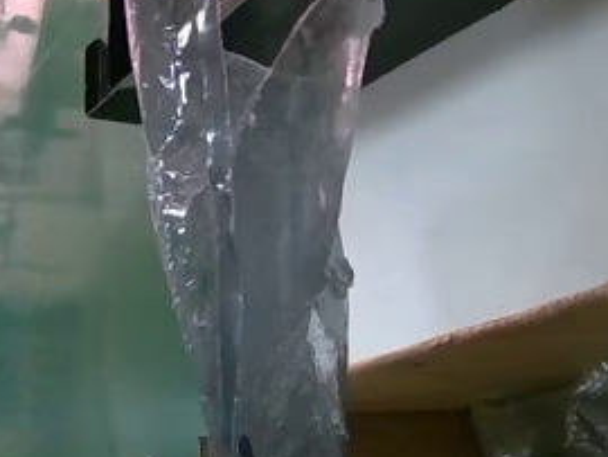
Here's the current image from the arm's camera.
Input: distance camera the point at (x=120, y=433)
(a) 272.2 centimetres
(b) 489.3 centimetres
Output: (a) 272.2 centimetres
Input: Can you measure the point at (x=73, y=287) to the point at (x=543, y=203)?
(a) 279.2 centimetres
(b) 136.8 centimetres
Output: (a) 279.2 centimetres
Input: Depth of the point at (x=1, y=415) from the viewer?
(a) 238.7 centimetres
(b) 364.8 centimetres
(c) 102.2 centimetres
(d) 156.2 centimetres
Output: (b) 364.8 centimetres
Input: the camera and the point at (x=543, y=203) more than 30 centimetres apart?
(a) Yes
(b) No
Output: (a) Yes
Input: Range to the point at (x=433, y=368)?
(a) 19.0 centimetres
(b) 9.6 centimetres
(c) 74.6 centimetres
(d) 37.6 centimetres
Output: (d) 37.6 centimetres
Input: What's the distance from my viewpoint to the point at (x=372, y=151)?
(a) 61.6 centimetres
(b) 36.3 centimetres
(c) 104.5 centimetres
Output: (a) 61.6 centimetres
